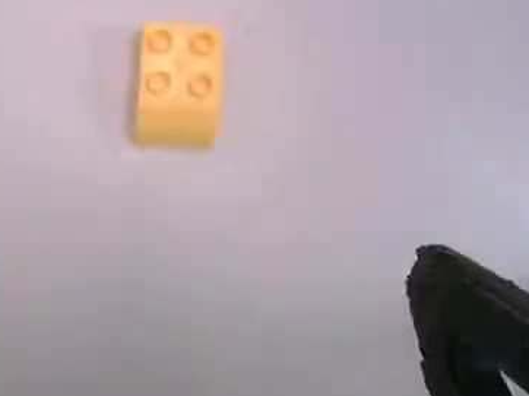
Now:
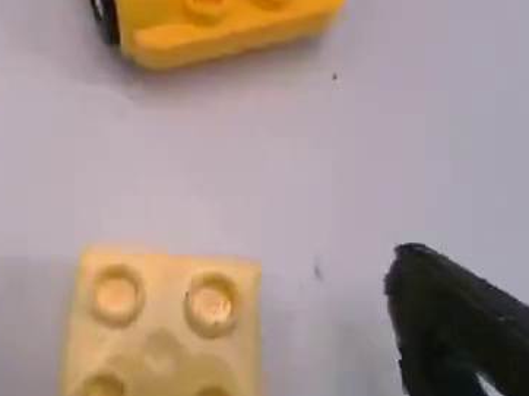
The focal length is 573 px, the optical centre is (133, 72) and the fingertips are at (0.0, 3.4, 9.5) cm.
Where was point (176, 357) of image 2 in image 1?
[186, 64]
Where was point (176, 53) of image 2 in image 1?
out of view
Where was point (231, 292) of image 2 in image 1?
[211, 40]
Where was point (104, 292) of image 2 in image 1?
[154, 40]
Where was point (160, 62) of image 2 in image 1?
out of view
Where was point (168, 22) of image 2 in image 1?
out of view
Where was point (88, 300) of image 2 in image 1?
[147, 43]
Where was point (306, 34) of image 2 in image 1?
out of view
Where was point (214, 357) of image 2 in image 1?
[203, 64]
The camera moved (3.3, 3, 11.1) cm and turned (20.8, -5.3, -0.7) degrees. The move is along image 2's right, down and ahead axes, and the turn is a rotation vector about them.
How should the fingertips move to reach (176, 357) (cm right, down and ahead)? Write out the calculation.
Same point in image 1: (186, 64)
Lens distortion: small
Corrected for the turn = (186, 64) rotated by (-20.8, 5.3, 0.7) degrees = (245, 283)
Disparity in y = 283 - 357 = -74 px
Pixels from centre = 283 - 72 = 211 px
Depth = (focal length * move down - pixels from centre * move ahead) / disparity = (573 * 3 - 211 * 11.1) / (-74) = (1719 - 2342.1) / (-74) = -623.1 / (-74) = 8.4 cm
Right of the camera = (x - centre x) * depth / focal length = (176 - 133) * 8.4 / 573 = 0.6 cm
Down from the camera = (y - centre y) * depth / focal length = (357 - 72) * 8.4 / 573 = 4.2 cm
From the fingertips = (right, down, depth) - fingertips = (0.6, 4.2, 8.4) - (0.0, 3.4, 9.5) = (0.6, 0.8, -1.1) cm
Between the fingers? yes
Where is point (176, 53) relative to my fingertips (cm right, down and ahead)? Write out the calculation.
Same point in image 1: out of view, so can't triangulate
Depth by eye: about 12.9 cm
Right of the camera = (x - centre x) * depth / focal length = (176 - 133) * 12.9 / 573 = 1.0 cm
Down from the camera = (y - centre y) * depth / focal length = (53 - 72) * 12.9 / 573 = -0.4 cm
From the fingertips = (right, down, depth) - fingertips = (1.0, -0.4, 12.9) - (0.0, 3.4, 9.5) = (1.0, -3.8, 3.4) cm
Between the fingers? no
